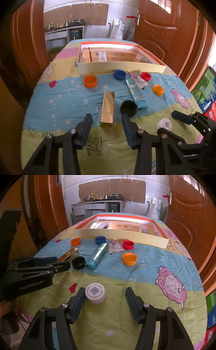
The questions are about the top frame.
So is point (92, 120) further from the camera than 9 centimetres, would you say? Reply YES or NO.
YES
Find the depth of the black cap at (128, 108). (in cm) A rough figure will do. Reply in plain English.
Seen from the camera, the black cap at (128, 108) lies at a depth of 14 centimetres.
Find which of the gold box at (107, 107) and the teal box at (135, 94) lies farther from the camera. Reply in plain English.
Of the gold box at (107, 107) and the teal box at (135, 94), the camera is farther from the teal box.
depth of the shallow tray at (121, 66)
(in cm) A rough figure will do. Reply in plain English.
The shallow tray at (121, 66) sits 21 centimetres from the camera.
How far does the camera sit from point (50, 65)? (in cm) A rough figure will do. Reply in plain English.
From the lens, point (50, 65) is about 21 centimetres away.
